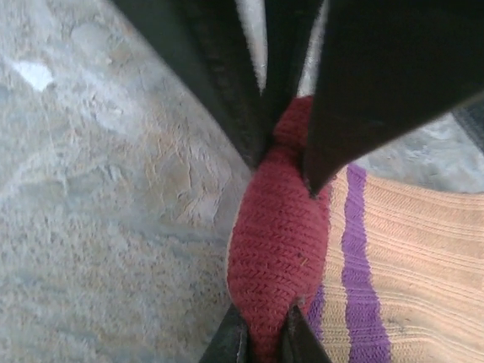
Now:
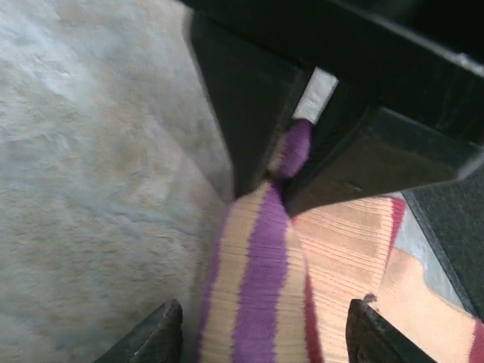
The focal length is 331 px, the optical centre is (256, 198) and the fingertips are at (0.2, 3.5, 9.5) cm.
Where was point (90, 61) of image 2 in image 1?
[139, 94]
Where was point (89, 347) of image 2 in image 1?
out of view
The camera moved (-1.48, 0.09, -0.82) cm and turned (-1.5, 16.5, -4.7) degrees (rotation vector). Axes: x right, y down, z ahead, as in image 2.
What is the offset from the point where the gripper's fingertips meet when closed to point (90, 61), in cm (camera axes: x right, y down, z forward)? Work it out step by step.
Match in image 1: (139, 94)
Lens distortion: small
Without the rotation = (139, 94) rotated by (1.5, -16.5, 4.7) degrees = (26, 51)
Disparity in x = 26 - 90 = -64 px
Pixels from centre = 26 - 256 = -230 px
Depth = (focal length · move right - pixels from centre · move ahead) / disparity = (331 · (-1.48) - (-230) · (-0.82)) / (-64) = (-489.88 - 188.6) / (-64) = -678.48 / (-64) = 10.6 cm
Right of the camera = (x - centre x) · depth / focal length = (90 - 256) · 10.6 / 331 = -5.3 cm
Down from the camera = (y - centre y) · depth / focal length = (61 - 198) · 10.6 / 331 = -4.4 cm
Offset = (right, down, depth) - fingertips = (-5.3, -4.4, 10.6) - (0.2, 3.5, 9.5) = (-5.5, -7.9, 1.1) cm
If I closed now, would that point be between the fingertips? no
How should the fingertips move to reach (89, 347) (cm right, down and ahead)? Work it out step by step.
Match in image 1: out of view, so can't triangulate
Depth by eye ≈ 8.3 cm
Right of the camera = (x - centre x) · depth / focal length = (89 - 256) · 8.3 / 331 = -4.2 cm
Down from the camera = (y - centre y) · depth / focal length = (347 - 198) · 8.3 / 331 = 3.7 cm
Offset = (right, down, depth) - fingertips = (-4.2, 3.7, 8.3) - (0.2, 3.5, 9.5) = (-4.4, 0.2, -1.2) cm
If I closed now, would that point be between the fingertips? maybe
